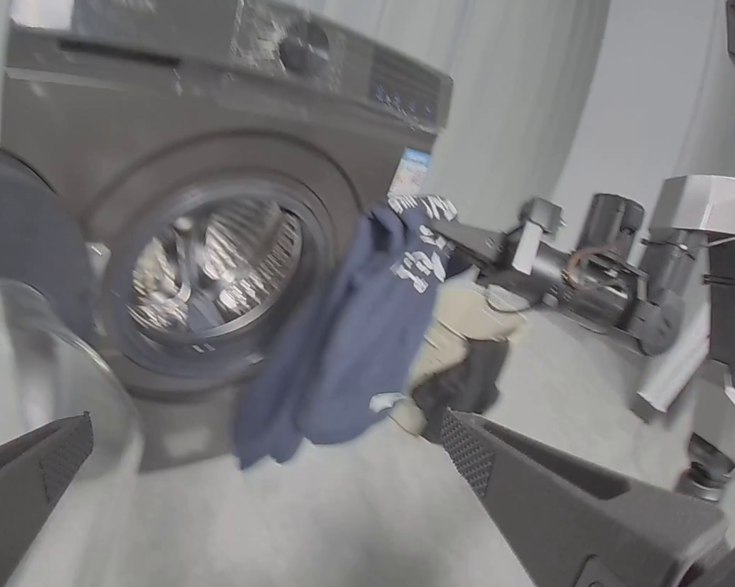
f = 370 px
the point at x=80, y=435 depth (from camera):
8 cm.
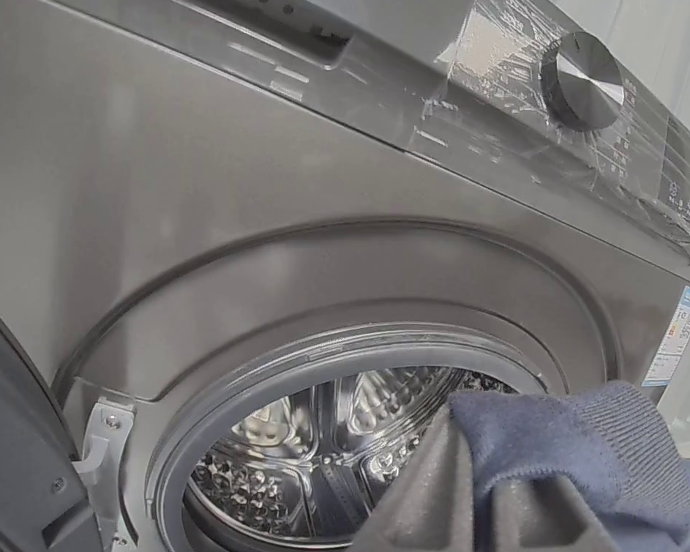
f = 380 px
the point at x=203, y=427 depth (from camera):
23 cm.
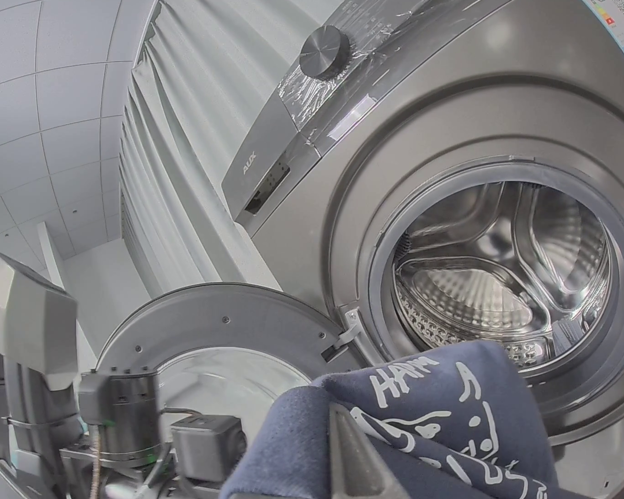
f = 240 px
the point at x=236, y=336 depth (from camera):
30 cm.
